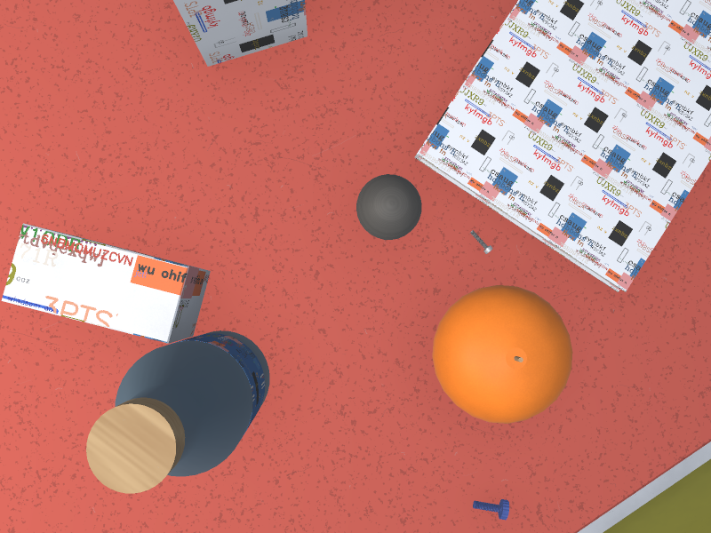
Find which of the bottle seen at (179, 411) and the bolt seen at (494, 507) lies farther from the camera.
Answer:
The bolt lies farther out.
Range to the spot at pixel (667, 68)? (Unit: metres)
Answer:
Roughly 0.504 metres from the viewpoint.
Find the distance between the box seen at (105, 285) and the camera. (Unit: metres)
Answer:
Looks like 0.422 metres.
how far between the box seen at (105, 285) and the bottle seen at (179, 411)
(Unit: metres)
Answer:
I'd say 0.150 metres.
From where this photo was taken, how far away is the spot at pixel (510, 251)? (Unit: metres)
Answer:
The camera is 0.510 metres from the spot at pixel (510, 251).
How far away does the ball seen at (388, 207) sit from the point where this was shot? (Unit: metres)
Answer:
Roughly 0.469 metres from the viewpoint.
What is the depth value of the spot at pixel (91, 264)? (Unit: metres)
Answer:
It's 0.422 metres away.
